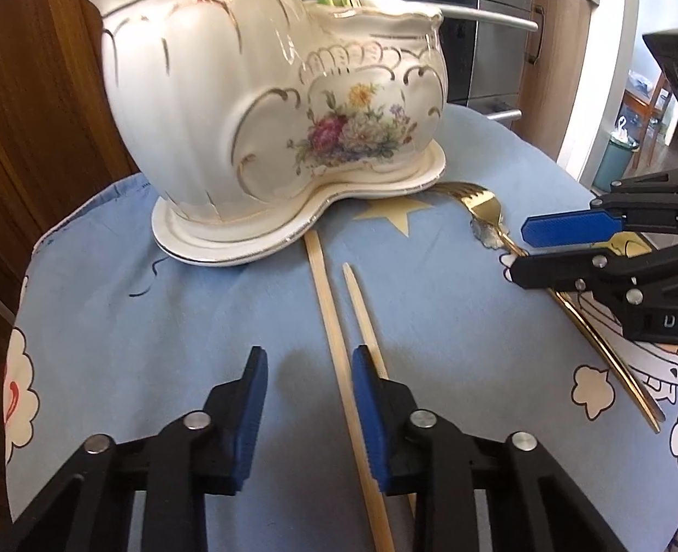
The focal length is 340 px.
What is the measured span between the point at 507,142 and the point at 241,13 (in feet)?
0.868

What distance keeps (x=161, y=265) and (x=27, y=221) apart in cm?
30.0

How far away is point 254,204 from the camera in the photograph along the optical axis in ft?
0.459

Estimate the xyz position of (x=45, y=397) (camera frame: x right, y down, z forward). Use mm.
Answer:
(-143, 61, 110)

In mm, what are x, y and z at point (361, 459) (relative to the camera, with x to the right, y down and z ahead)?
(9, 66, 108)

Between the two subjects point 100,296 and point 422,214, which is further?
point 422,214

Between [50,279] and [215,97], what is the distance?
6.26 inches

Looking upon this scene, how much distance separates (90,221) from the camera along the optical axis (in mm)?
183

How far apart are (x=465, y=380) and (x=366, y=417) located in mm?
58

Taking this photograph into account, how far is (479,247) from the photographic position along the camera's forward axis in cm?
18.0

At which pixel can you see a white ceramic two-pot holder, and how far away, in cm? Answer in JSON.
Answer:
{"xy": [268, 98], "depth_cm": 10.3}

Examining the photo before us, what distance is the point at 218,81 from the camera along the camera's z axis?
3.55 inches

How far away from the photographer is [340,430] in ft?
0.382

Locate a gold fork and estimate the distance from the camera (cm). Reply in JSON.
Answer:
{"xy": [481, 202], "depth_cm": 18.1}

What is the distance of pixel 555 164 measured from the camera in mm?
248

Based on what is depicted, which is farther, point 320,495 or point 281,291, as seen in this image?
point 281,291

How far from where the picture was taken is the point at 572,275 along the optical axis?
12.5 cm

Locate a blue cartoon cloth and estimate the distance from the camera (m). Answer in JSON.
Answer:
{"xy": [180, 311], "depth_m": 0.146}

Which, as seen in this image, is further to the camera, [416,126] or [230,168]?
[416,126]

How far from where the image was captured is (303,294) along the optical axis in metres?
0.156
